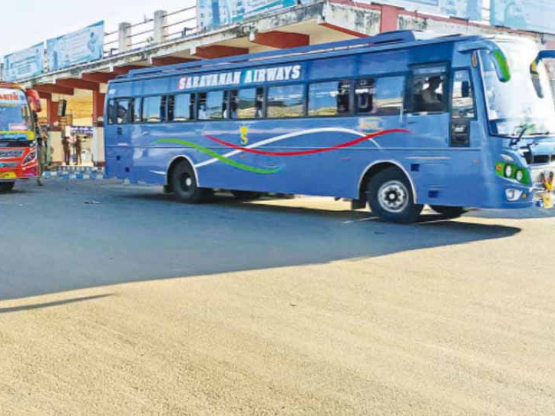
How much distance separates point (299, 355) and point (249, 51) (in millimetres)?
17791

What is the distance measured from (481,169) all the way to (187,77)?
771 centimetres

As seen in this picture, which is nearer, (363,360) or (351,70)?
(363,360)

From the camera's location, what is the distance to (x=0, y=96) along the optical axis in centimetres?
1833

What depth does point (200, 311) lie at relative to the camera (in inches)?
217

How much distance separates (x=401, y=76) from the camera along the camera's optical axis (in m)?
11.3

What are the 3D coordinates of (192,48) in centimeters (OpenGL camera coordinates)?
(-256, 478, -2093)

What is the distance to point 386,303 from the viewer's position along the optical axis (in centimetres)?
580

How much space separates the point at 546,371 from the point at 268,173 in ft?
32.5

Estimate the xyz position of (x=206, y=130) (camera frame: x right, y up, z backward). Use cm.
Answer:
(-154, 168, -1507)

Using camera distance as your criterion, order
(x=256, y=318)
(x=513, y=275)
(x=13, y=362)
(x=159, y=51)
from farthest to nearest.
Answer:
(x=159, y=51) → (x=513, y=275) → (x=256, y=318) → (x=13, y=362)

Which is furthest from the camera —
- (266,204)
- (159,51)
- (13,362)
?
(159,51)

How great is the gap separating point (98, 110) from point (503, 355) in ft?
97.0

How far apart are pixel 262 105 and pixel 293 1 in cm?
458

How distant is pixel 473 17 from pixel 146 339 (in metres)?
16.7

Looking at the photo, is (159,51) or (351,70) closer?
(351,70)

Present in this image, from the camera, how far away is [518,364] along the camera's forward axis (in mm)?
4219

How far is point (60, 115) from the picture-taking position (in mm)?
21523

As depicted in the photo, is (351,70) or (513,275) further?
(351,70)

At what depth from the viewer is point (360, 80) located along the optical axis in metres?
12.0

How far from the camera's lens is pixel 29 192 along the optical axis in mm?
18914

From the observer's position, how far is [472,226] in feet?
36.9

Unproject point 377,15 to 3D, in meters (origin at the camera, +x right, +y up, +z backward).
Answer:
(2.48, 4.78, -17.35)
